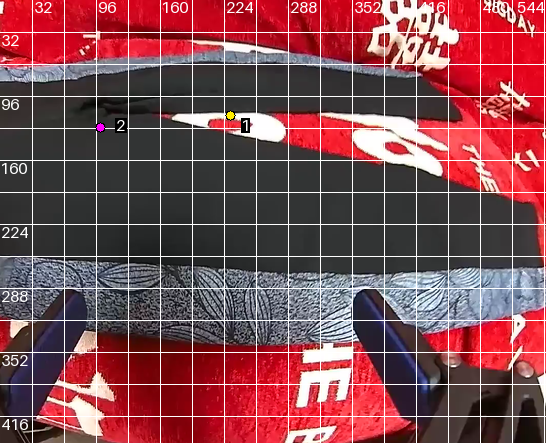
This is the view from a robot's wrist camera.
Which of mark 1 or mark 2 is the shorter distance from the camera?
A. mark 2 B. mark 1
A
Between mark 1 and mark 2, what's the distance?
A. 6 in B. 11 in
A
